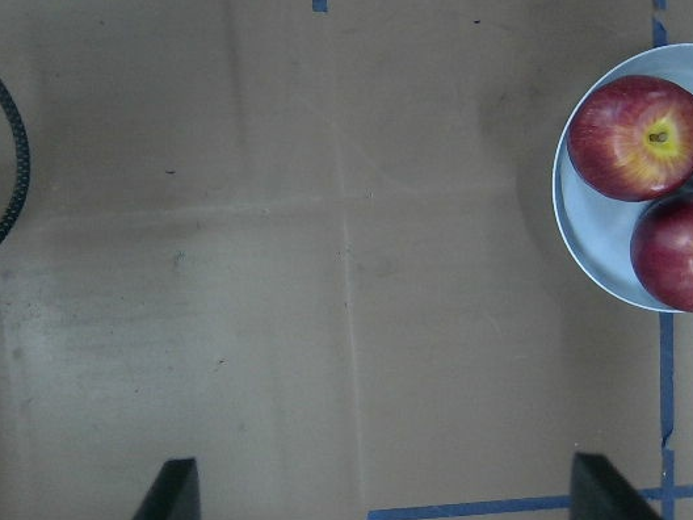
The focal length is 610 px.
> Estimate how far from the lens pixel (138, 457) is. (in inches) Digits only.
17.8
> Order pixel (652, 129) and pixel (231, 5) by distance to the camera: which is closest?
pixel (652, 129)
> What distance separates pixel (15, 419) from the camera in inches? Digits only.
17.6
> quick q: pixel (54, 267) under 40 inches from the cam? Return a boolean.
True
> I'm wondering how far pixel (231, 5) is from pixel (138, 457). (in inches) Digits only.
13.1
